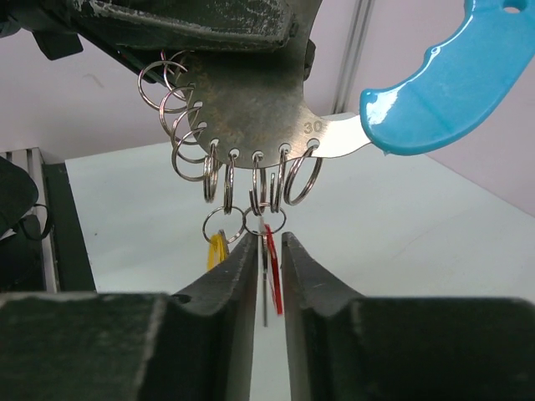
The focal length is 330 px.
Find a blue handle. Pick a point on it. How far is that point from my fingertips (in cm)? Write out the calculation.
Where the fingertips would meet: at (268, 239), depth ≈ 14.9 cm
Blue handle: at (413, 117), depth ≈ 10.1 cm
Forward = object depth − fingertip depth = 10.1 − 14.9 = -4.8 cm
Right of the fingertips ≈ 4.5 cm
Down from the fingertips ≈ -4.3 cm
Straight-line distance = √(forward² + right² + down²) = √((-4.8)² + 4.5² + (-4.3)²) = 7.9 cm
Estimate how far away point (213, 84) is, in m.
0.13
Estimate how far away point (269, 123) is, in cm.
12.0
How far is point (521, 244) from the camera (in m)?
0.52
